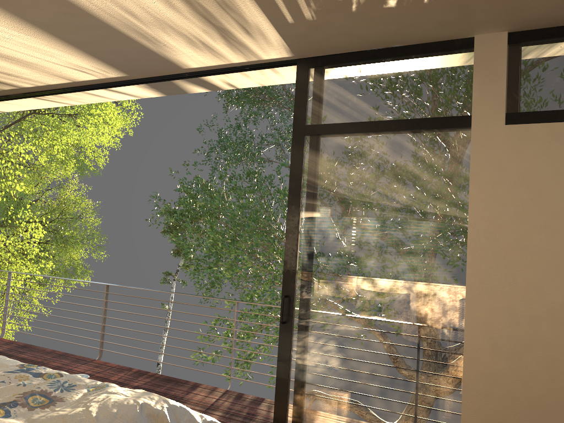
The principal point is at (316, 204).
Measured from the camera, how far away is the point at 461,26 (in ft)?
7.98

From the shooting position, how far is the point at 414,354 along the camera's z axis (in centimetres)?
259

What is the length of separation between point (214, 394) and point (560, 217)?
3.11 metres

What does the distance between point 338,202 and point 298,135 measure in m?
0.51

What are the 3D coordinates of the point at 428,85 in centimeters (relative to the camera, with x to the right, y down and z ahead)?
(62, -66, 270)

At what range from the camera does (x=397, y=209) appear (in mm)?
2706

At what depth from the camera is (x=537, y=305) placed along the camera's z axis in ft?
7.61

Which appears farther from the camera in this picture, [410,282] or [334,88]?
[334,88]

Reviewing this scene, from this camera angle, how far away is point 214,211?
78.2ft

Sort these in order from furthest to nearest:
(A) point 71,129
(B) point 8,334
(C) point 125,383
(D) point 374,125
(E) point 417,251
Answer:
(B) point 8,334
(A) point 71,129
(C) point 125,383
(D) point 374,125
(E) point 417,251

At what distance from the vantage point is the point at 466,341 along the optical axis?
96.3 inches

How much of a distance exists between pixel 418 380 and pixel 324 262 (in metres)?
0.82

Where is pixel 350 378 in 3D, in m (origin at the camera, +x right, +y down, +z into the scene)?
(0.19, 0.98, 2.73)

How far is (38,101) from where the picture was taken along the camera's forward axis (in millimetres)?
4855

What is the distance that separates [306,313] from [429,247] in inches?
32.7

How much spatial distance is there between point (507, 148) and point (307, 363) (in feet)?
5.35

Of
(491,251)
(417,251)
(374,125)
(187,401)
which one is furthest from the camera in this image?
(187,401)

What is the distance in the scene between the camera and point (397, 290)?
2660 millimetres

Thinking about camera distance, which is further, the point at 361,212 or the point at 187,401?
the point at 187,401

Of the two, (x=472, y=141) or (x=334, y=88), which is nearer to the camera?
(x=472, y=141)

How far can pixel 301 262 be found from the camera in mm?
2934

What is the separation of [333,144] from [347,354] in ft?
4.01

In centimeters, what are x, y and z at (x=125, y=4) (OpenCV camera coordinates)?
(-82, -86, 210)
